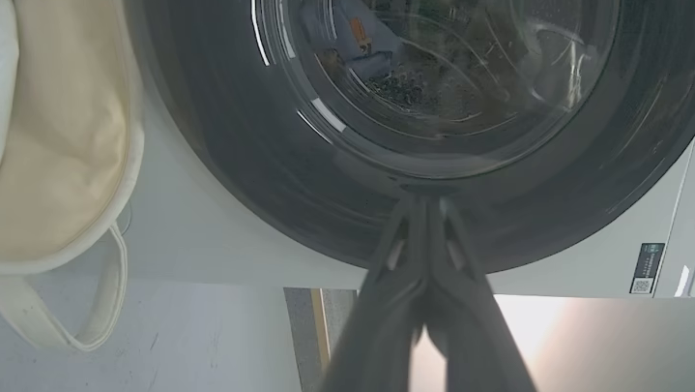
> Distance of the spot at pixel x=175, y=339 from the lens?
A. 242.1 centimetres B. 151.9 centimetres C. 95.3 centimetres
C. 95.3 centimetres
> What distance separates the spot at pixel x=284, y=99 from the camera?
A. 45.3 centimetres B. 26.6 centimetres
A. 45.3 centimetres
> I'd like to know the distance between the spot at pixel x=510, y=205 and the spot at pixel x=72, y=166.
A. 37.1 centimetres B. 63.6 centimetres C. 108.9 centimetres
A. 37.1 centimetres
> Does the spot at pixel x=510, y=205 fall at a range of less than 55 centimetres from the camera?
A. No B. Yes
B. Yes
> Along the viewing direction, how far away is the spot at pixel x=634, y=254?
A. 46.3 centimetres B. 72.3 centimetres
A. 46.3 centimetres
